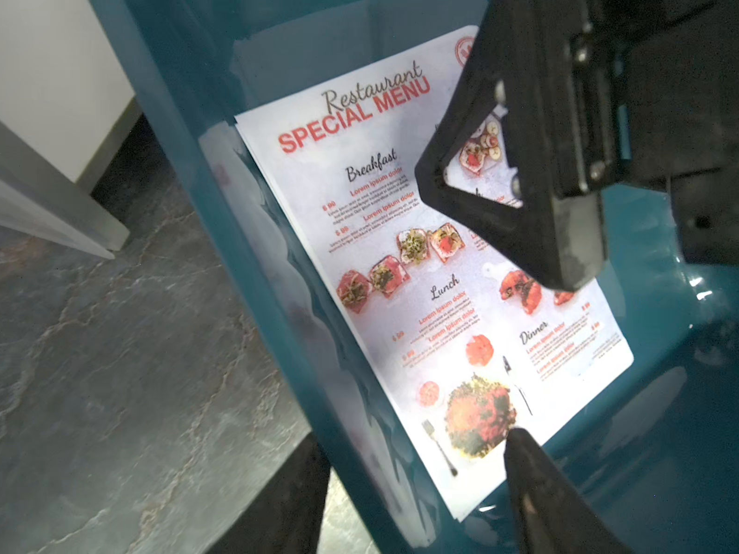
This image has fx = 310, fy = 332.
(1) Euclidean distance, fingertips → the DIM SUM INN menu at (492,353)? Roughly is fine. Tell me briefly.
Solution: Close to 9 cm.
